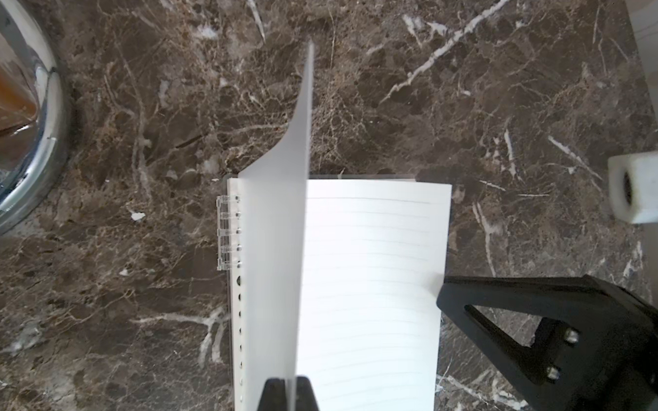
Tell me: the spot at 155,290 or the spot at 573,109, which is nearer the camera?
Answer:
the spot at 155,290
What's the camera depth reading for the spot at 488,68 (cm)? Round it.
Answer:
approx. 31 cm
Which has the larger depth value, the spot at 210,209 or the spot at 330,207?
Answer:
the spot at 330,207
